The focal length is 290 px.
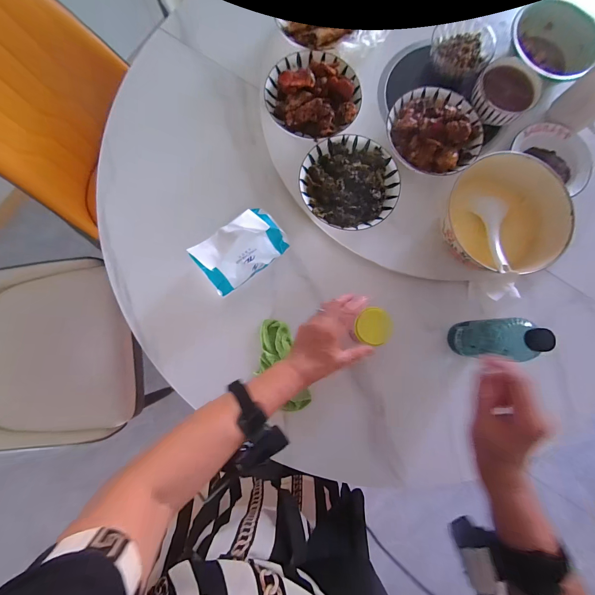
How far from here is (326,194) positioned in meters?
0.52

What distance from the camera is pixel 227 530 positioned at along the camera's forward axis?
1.346ft

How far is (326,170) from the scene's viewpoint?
52.9 cm

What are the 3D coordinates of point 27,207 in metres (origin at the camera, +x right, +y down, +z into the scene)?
(-1.200, -0.400, 1.286)

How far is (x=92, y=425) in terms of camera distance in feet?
2.74

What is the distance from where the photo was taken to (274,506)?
0.54 m

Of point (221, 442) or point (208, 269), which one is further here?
point (208, 269)

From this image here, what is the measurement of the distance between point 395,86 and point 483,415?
2.069ft

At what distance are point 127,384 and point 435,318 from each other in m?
0.85

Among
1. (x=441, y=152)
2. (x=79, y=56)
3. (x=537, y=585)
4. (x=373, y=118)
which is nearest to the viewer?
(x=537, y=585)

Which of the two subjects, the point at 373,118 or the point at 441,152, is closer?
the point at 441,152

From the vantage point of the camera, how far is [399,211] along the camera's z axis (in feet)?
1.84

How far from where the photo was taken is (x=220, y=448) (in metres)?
0.33

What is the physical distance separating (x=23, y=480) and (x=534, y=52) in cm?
224.4

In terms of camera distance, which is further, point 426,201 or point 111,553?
point 426,201

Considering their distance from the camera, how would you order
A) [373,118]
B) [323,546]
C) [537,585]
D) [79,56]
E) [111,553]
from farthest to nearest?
[79,56] → [373,118] → [323,546] → [537,585] → [111,553]

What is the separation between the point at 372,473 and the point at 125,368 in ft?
2.37

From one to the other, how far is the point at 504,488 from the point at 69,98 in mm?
1201

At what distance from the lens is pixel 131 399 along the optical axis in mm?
859

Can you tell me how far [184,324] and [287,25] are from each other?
24.55 inches

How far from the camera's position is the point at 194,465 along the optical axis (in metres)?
0.31

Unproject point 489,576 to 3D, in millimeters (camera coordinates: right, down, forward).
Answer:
(202, 293, 304)

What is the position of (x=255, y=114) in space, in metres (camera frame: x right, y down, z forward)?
(-0.087, -0.379, 0.600)
